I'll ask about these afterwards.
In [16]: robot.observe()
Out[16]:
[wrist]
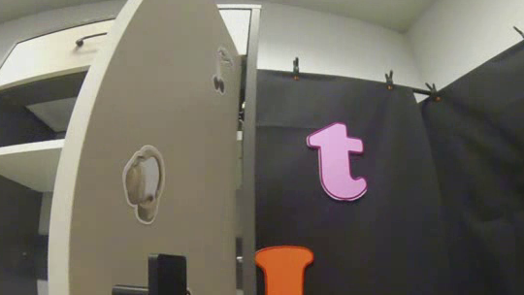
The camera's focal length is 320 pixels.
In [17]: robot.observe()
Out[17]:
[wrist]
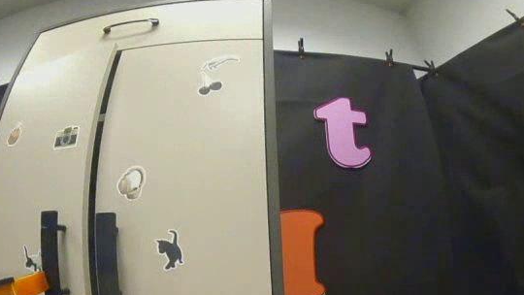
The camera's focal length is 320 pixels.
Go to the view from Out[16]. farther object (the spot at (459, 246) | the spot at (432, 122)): the spot at (432, 122)
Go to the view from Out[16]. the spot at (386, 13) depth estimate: 208.5 cm
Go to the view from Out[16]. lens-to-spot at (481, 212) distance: 77.4 cm
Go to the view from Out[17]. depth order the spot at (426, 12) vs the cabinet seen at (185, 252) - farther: the spot at (426, 12)
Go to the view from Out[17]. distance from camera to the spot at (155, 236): 38.9 cm
